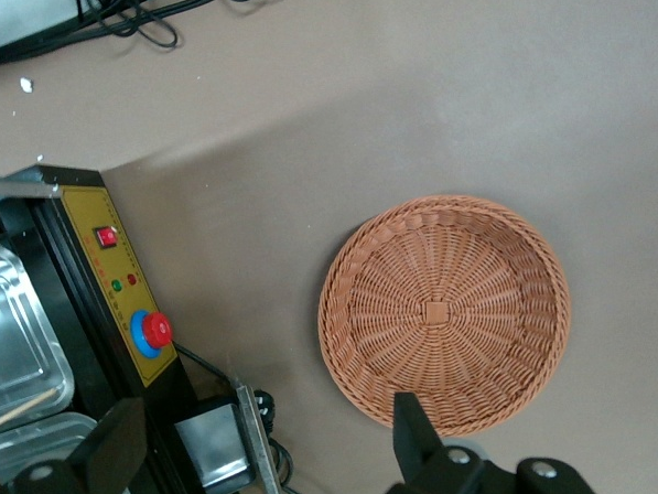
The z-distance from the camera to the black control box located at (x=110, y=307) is 441 mm.
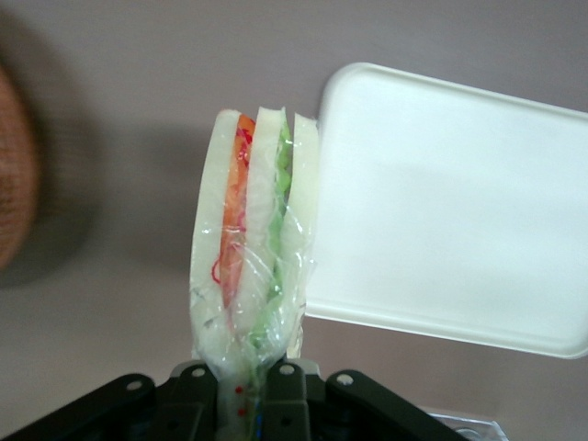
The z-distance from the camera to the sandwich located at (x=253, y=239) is 129 mm.
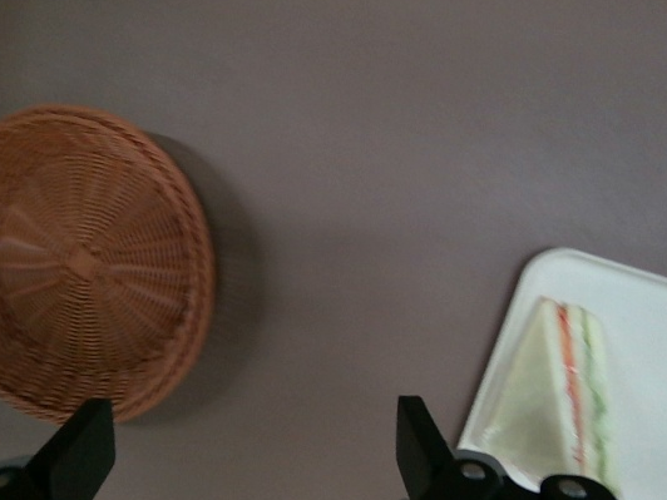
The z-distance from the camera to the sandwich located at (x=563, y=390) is 413 mm.
